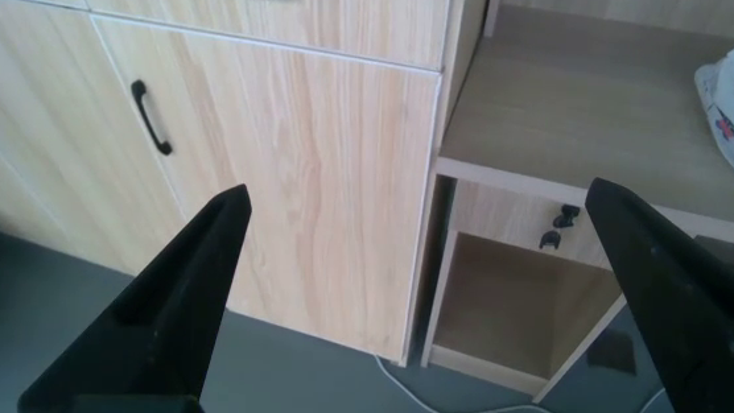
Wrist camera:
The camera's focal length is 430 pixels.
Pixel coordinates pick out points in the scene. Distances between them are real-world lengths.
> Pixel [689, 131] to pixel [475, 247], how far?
Approximately 56.0 cm
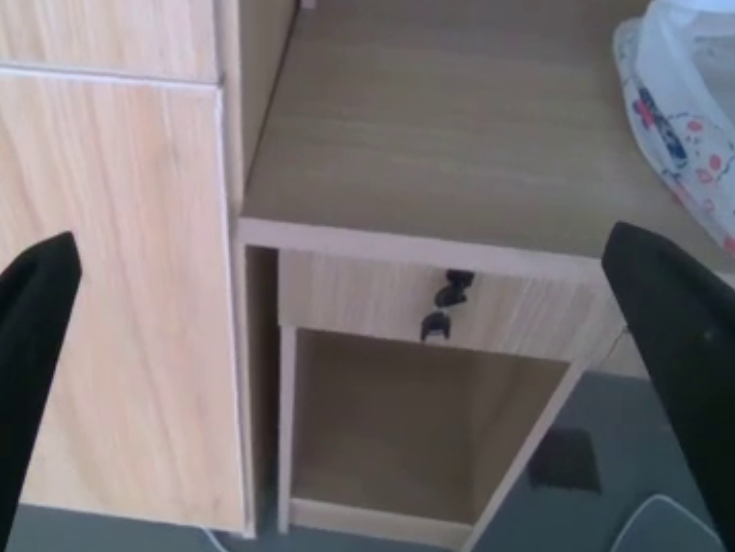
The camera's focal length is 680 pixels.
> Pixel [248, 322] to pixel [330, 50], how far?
Approximately 28.0 cm
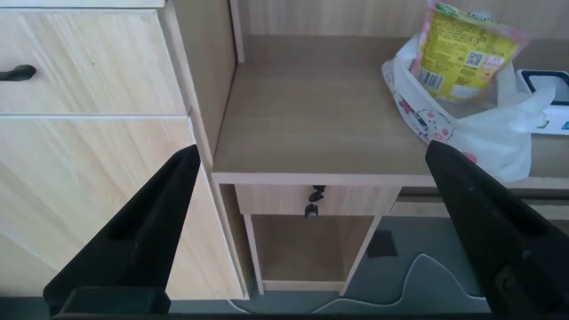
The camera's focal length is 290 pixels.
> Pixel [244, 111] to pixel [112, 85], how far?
Approximately 24.8 cm
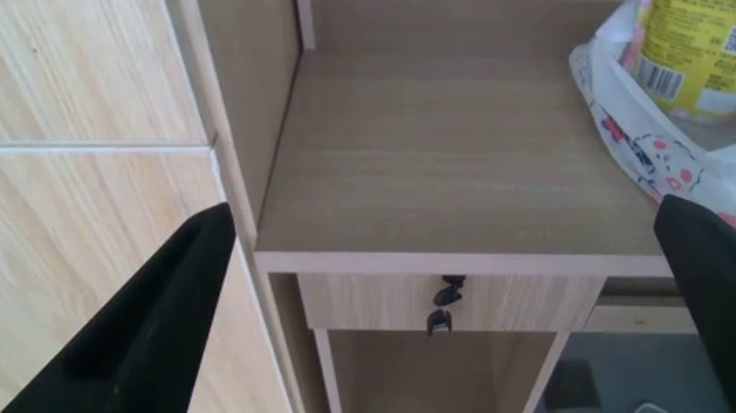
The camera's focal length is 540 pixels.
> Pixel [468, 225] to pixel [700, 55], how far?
Approximately 29.3 cm
